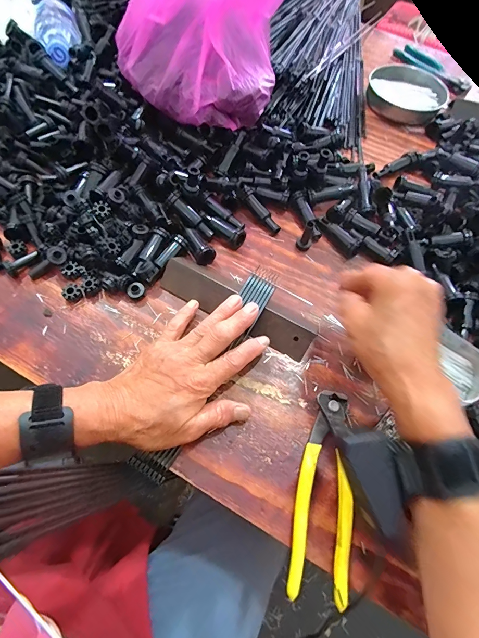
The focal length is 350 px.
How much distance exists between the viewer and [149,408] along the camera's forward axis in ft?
0.965

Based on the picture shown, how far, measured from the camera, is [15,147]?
17.22 inches

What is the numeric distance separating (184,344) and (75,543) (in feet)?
1.257

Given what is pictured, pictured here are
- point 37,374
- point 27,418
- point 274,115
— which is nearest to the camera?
point 27,418

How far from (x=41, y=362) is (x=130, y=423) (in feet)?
0.418

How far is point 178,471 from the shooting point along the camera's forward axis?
0.312 m

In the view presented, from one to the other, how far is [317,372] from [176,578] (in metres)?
0.286

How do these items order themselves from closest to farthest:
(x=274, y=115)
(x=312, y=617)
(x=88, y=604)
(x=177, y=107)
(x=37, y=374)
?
(x=37, y=374)
(x=88, y=604)
(x=177, y=107)
(x=274, y=115)
(x=312, y=617)

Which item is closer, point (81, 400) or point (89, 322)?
point (81, 400)

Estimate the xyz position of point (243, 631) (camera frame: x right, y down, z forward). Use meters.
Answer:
(0.005, 0.331, 0.370)

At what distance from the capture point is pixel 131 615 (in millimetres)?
381

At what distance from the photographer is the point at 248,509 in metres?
0.304

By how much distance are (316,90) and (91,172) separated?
0.361 meters

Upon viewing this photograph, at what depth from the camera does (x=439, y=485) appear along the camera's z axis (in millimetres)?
221

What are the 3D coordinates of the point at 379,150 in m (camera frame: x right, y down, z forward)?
(0.215, -0.260, 0.537)

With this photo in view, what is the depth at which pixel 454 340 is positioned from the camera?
0.359m

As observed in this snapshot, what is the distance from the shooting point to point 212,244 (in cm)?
43.0

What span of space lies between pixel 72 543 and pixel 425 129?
82.1 centimetres

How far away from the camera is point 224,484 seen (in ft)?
1.022

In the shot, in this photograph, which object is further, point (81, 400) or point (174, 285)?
point (174, 285)

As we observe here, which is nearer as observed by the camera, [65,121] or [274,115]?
[65,121]

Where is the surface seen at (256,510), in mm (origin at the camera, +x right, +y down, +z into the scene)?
(15, 167, 304)

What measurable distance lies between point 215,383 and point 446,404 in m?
0.179
